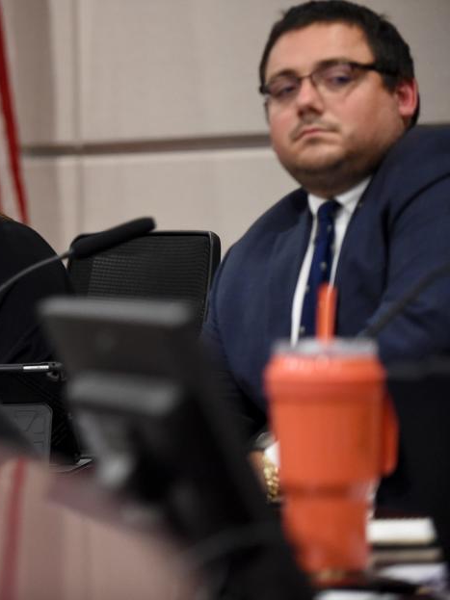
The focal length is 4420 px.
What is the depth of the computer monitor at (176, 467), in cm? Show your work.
Edge pixels: (106, 299), (233, 599)
Real span: about 24.2 cm
Span in pixels = sqrt((233 - 106)^2 + (599 - 299)^2) = 326 px
Depth = focal length * real span / span in pixels = 4420 * 24.2 / 326 = 328.1 cm
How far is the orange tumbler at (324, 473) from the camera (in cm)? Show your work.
Edge pixels: (314, 338), (346, 574)
Real span: about 20.3 cm
Span in pixels = sqrt((346 - 314)^2 + (574 - 338)^2) = 238 px
Depth = focal length * real span / span in pixels = 4420 * 20.3 / 238 = 377.0 cm
